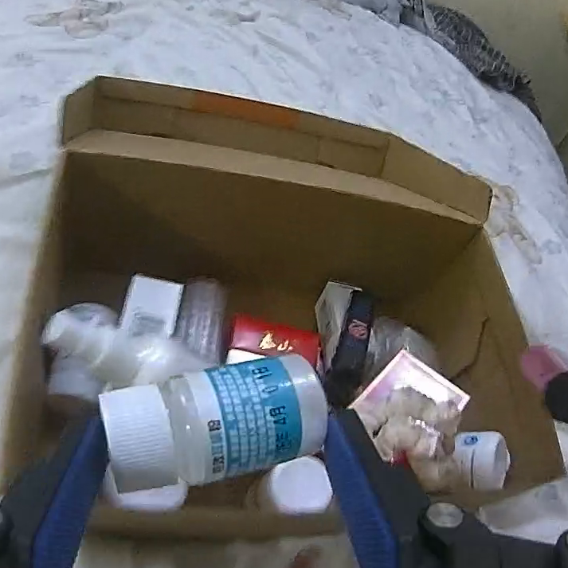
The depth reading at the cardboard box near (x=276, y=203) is 28.6 centimetres.
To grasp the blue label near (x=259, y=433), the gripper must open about 2.1 centimetres.
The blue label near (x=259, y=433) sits 10.6 centimetres from the camera.
